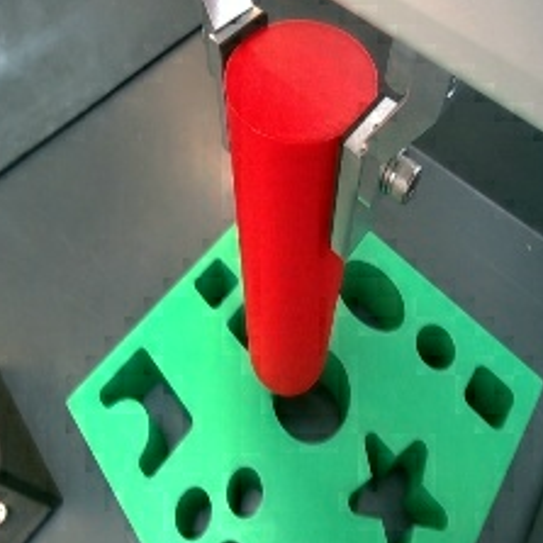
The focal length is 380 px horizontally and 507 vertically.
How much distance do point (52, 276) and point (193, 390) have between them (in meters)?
0.200

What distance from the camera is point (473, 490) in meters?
0.226

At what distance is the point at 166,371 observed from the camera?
0.873 ft

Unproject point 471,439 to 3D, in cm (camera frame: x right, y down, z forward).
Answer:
(12.5, 7.9, 23.8)

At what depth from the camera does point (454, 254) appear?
1.172 feet

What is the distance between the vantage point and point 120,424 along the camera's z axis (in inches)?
9.89

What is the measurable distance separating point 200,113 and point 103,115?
0.122 meters

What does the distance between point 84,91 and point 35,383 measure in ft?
0.923

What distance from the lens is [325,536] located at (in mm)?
219

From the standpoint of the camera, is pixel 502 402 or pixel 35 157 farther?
pixel 35 157

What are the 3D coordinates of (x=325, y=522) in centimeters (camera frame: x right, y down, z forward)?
(3.1, 10.9, 22.2)

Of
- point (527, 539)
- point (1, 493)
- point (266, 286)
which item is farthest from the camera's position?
point (1, 493)

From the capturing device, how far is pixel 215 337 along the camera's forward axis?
276mm

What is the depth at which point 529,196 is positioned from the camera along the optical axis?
35.4 cm

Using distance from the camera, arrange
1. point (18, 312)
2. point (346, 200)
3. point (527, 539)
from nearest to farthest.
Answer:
point (346, 200), point (527, 539), point (18, 312)

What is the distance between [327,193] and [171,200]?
1.002 ft

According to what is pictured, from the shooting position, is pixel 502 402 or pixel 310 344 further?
pixel 502 402

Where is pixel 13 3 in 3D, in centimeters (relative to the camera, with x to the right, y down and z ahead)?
(-29.4, -22.9, 42.4)

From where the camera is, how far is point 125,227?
0.388 m

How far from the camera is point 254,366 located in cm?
23.8

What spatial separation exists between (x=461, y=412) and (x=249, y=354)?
5.50 inches
